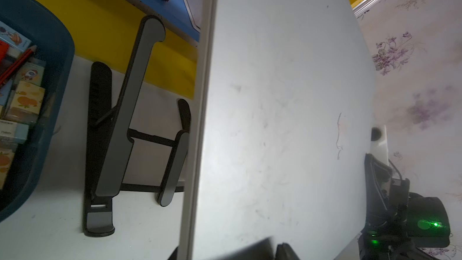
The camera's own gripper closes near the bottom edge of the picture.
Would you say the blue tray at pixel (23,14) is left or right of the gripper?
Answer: Looks like left.
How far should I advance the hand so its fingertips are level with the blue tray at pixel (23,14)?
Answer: 20.2 cm.
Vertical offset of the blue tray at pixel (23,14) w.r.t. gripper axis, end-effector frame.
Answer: I'd say 10.8 cm up.
